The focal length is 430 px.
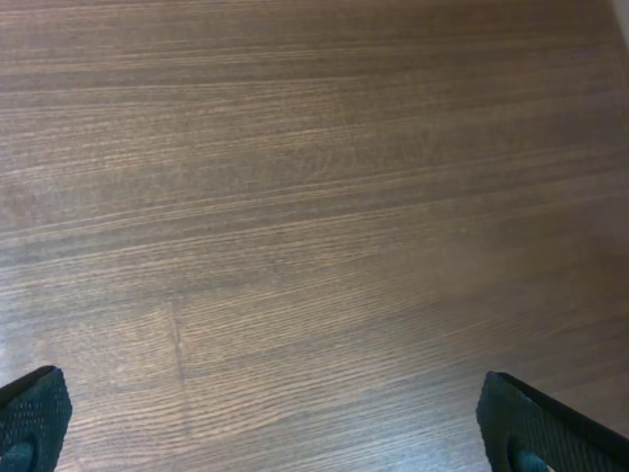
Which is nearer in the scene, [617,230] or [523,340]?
[523,340]

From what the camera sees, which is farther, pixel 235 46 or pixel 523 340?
pixel 523 340

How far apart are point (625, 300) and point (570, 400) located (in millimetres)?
106

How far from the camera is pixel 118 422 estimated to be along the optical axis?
0.28m

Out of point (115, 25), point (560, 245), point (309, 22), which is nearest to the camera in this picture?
point (115, 25)

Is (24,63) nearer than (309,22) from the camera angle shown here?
Yes

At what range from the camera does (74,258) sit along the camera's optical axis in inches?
11.15

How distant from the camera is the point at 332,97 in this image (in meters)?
0.36

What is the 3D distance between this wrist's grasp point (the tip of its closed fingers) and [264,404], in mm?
227

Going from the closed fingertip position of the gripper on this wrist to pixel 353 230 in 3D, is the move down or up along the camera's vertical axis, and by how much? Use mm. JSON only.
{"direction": "up", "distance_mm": 39}

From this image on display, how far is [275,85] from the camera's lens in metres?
0.35

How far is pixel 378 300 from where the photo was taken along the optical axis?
0.34 metres

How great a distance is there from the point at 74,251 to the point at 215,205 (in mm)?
106

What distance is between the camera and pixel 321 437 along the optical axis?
0.31m

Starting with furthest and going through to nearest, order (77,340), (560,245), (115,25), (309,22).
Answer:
(560,245) > (309,22) > (115,25) > (77,340)

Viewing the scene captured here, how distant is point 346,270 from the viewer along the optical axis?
33.7cm

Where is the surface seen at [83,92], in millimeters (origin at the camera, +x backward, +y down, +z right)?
(-303, -109, -175)

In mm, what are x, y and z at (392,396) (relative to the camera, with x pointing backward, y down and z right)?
(-330, 122, 58)

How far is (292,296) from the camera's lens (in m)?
0.32

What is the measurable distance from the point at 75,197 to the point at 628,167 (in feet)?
1.61

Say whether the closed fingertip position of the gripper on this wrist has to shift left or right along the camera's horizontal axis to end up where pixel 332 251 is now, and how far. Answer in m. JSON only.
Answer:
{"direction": "right", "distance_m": 0.023}

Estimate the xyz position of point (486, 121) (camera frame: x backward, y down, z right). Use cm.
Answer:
(-39.7, -10.3, 15.3)

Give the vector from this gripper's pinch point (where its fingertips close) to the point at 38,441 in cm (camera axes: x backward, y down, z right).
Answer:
(1.6, 0.6, -4.5)

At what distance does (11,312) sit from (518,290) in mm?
390

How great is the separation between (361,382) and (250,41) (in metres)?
0.29

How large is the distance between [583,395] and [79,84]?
47.6 cm

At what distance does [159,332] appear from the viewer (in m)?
0.29
